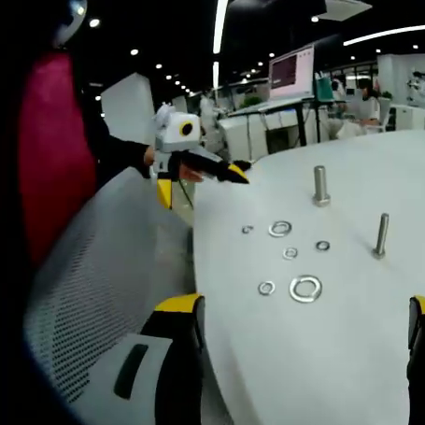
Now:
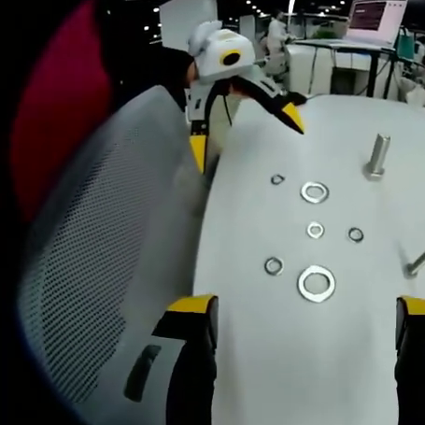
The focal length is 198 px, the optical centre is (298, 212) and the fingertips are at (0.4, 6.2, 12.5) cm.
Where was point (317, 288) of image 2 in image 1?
[307, 291]
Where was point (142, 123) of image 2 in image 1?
[125, 197]
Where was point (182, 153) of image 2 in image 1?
[161, 226]
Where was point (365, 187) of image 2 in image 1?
[319, 212]
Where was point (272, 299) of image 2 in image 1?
[273, 312]
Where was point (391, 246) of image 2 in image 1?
[355, 242]
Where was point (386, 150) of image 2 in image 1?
[325, 178]
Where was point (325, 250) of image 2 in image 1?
[303, 264]
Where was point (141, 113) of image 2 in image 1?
[123, 189]
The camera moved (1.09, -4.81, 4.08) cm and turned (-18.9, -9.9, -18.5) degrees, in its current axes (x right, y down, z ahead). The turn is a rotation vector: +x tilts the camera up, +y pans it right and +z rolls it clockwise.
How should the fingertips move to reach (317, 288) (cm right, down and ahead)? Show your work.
In image 1: (307, 291)
Lens distortion: small
With the camera's turn undone = (307, 291) rotated by (18.9, 9.9, 18.5) degrees = (326, 228)
Parallax in y = 228 − 288 = -60 px
Pixels from centre = 228 − 212 = 16 px
Depth = (focal length × move down − pixels from centre × move ahead) / parallax = (198 × (-4.81) − 16 × 4.08) / (-60) = (-952.38 − 65.28) / (-60) = -1017.66 / (-60) = 17.0 cm
Right of the camera ≈ 1.7 cm
Down from the camera ≈ 6.9 cm
Offset = (right, down, depth) − fingertips = (1.7, 6.9, 17.0) − (0.4, 6.2, 12.5) = (1.3, 0.7, 4.5) cm
If I closed now, would that point be between the fingertips? no
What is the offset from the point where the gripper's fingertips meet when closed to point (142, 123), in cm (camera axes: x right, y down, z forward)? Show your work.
In image 1: (125, 197)
Lens distortion: large, but it mostly cancels out here
With the camera's turn undone = (125, 197) rotated by (18.9, 9.9, 18.5) degrees = (184, 84)
Parallax in x = 184 − 142 = 42 px
Pixels from centre = 184 − 298 = -114 px
Depth = (focal length × move right − pixels from centre × move ahead) / parallax = (198 × 1.09 − (-114) × 4.08) / 42 = (215.82 − (-465.12)) / 42 = 680.94 / 42 = 16.2 cm
Right of the camera ≈ -18.5 cm
Down from the camera ≈ -10.5 cm
Offset = (right, down, depth) − fingertips = (-18.5, -10.5, 16.2) − (0.4, 6.2, 12.5) = (-18.9, -16.7, 3.7) cm
If I closed now, would that point be between the fingertips? no
